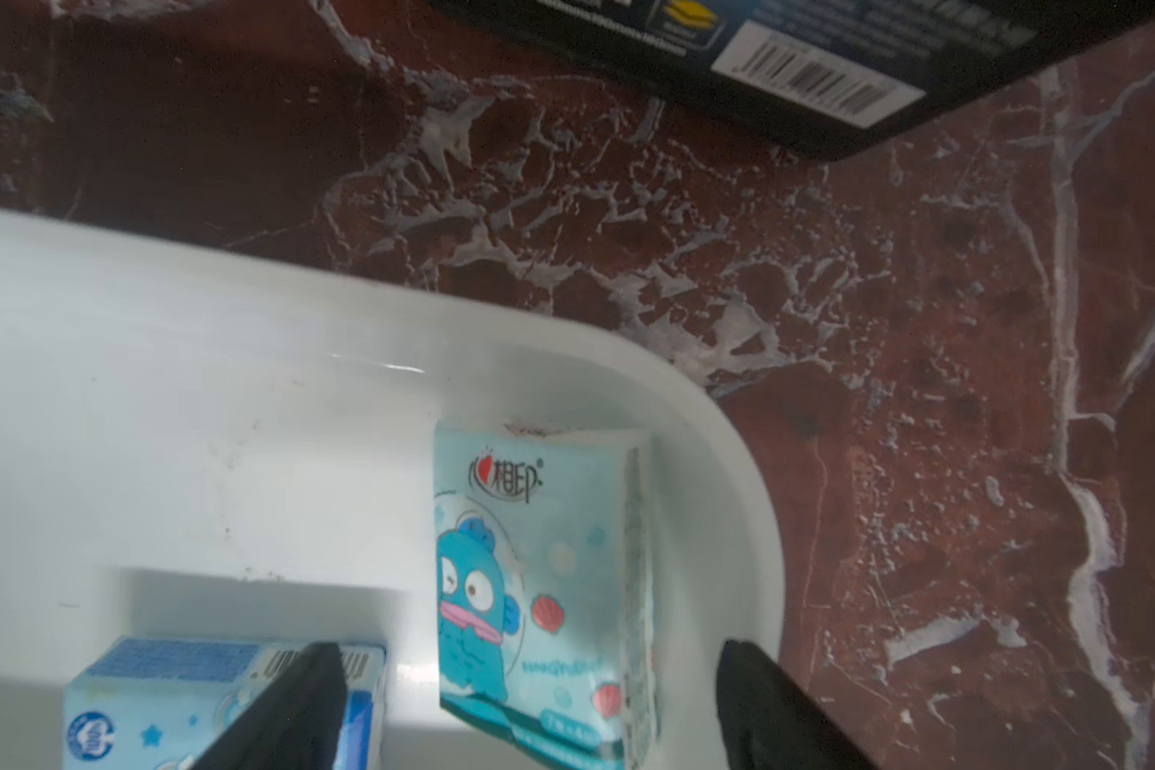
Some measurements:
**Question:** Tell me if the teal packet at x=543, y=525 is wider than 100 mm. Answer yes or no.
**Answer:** no

